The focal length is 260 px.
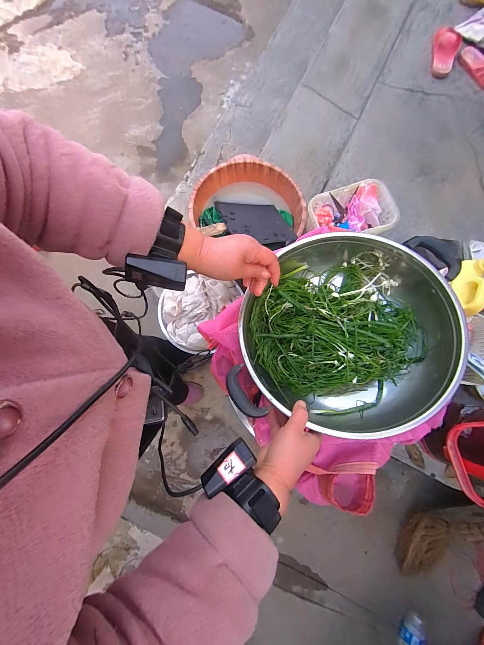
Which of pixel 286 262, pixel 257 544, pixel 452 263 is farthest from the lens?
pixel 286 262

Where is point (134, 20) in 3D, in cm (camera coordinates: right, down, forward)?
(-64.0, -180.9, 157.6)

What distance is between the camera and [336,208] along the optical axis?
31.73 inches

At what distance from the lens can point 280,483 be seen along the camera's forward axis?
0.312 metres

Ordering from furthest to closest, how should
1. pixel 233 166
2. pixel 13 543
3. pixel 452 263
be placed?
pixel 233 166 → pixel 452 263 → pixel 13 543

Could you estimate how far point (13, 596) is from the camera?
133 mm

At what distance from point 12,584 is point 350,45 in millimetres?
1782

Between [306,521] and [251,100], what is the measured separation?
198.7cm

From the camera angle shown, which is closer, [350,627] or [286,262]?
[286,262]

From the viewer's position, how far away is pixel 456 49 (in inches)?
38.10

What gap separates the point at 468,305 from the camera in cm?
58.9

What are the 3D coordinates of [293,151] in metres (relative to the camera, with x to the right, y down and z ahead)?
(0.219, -0.732, 1.130)

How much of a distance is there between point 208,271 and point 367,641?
1.631 m

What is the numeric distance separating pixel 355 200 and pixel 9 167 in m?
0.778

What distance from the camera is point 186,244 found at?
33.0 cm

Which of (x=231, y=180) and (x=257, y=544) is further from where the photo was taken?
(x=231, y=180)

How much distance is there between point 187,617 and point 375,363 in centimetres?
39.9

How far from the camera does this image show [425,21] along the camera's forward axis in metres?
1.049

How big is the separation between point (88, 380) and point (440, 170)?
4.005 ft

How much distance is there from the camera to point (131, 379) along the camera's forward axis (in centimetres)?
25.7

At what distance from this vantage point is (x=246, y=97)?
1334mm

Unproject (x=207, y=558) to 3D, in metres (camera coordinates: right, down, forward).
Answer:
(-0.033, 0.223, 0.249)

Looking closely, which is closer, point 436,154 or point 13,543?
point 13,543
